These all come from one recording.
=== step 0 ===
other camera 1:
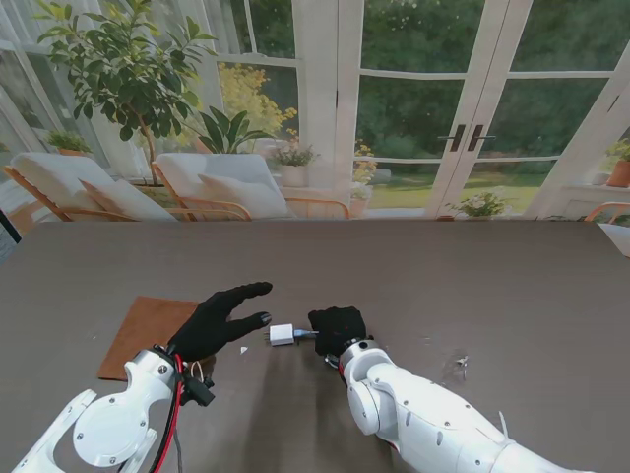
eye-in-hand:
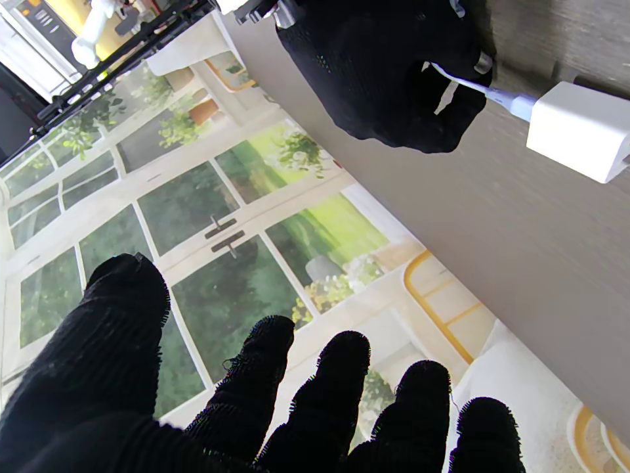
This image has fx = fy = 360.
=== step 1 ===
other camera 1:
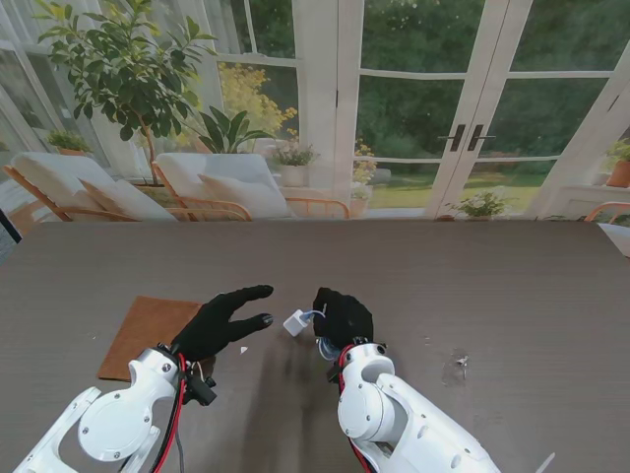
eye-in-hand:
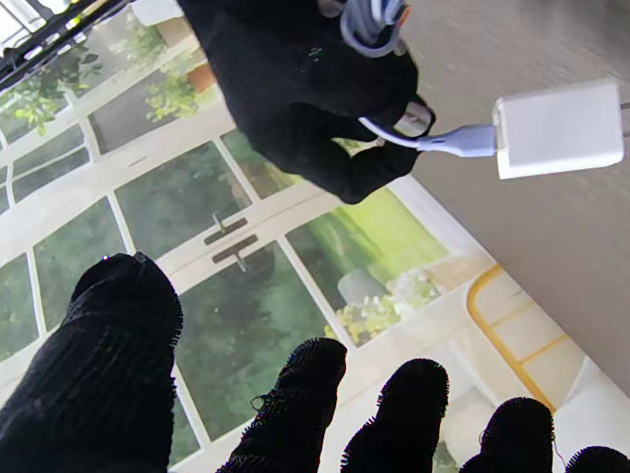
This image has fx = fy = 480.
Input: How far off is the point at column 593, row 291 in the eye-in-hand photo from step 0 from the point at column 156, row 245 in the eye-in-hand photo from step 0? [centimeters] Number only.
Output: 68.6
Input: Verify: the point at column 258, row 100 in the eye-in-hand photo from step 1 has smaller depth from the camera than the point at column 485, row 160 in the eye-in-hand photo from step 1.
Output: yes
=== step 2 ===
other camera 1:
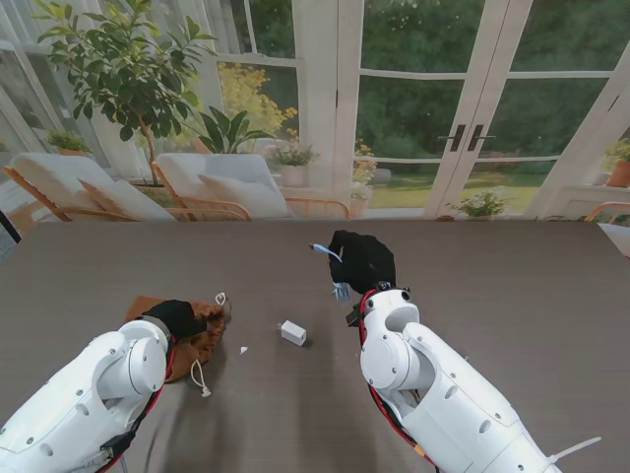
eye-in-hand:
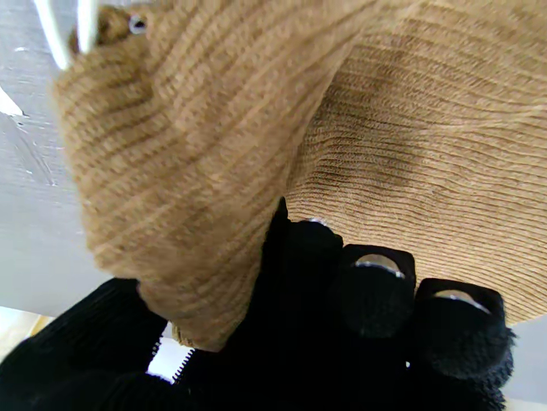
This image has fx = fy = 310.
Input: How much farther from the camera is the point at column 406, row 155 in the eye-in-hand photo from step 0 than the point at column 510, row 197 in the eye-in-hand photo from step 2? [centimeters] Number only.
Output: 34.2
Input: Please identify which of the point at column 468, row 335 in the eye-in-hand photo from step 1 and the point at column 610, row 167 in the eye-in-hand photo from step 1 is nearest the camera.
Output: point at column 610, row 167 in the eye-in-hand photo from step 1
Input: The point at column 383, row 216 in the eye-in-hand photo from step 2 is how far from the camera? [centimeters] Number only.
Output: 13.9
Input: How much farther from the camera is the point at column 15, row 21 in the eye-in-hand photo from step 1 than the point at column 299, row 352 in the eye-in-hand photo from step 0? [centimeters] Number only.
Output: 220.6
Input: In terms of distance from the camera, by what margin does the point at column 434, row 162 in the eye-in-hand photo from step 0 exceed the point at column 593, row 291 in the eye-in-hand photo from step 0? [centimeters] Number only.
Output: 10.0
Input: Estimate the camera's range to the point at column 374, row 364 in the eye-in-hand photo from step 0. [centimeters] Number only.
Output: 53.4
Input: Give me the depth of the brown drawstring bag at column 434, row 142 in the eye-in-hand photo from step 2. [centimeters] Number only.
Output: 10.5
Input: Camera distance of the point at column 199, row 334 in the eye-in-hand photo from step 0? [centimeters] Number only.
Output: 60.6
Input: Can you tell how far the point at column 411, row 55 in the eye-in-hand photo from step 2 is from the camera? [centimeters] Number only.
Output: 8.3
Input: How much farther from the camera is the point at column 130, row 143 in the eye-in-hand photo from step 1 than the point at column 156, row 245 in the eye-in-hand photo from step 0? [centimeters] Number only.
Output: 17.3
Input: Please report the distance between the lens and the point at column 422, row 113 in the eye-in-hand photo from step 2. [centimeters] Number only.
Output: 9.6
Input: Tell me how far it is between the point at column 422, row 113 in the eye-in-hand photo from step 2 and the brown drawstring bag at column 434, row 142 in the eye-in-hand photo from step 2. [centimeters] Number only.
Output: 1.5
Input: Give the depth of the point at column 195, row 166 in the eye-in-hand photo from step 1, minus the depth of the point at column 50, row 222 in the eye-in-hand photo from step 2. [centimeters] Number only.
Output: 61.1
